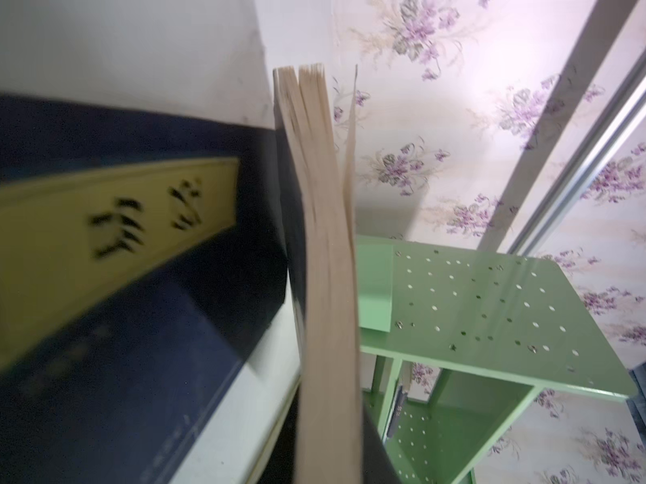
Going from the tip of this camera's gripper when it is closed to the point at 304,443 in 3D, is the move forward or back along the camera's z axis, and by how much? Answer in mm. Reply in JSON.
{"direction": "back", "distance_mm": 38}

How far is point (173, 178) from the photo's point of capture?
9.2 centimetres

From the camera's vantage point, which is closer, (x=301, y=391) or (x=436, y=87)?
(x=301, y=391)

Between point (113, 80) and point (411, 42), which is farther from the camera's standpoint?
point (411, 42)

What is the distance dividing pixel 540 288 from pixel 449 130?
0.27 meters

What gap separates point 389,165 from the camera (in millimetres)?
513

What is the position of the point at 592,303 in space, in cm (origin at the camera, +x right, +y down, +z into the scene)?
(70.4, 15.0, 69.9)

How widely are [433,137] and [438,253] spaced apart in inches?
7.49

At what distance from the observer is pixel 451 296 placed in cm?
36.5

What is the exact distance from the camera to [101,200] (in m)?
0.07

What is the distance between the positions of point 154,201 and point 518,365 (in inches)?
14.30

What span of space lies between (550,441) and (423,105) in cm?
100.6

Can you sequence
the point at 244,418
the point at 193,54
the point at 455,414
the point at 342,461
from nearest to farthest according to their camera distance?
the point at 342,461
the point at 193,54
the point at 244,418
the point at 455,414

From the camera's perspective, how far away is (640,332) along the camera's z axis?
0.74 meters

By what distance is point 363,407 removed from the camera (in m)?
0.07

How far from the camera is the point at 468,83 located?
0.40 meters

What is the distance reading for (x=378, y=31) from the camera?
36.0 centimetres

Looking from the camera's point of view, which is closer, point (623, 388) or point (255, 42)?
point (255, 42)

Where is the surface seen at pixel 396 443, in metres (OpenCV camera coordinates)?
(0.182, 0.464, 0.671)

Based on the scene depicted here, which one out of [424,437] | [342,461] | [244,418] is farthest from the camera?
[424,437]

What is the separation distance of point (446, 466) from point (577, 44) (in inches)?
27.34

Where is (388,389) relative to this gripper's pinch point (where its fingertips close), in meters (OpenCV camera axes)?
(0.085, 0.131, 0.263)

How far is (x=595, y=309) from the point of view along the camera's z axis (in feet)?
2.33

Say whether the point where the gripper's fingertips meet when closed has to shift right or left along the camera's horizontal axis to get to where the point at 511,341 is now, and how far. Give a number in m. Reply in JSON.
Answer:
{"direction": "right", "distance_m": 0.219}

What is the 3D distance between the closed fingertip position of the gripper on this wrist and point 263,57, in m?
0.18

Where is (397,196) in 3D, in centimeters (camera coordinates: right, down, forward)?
(15.5, -9.0, 56.7)

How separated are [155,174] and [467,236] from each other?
0.67 meters
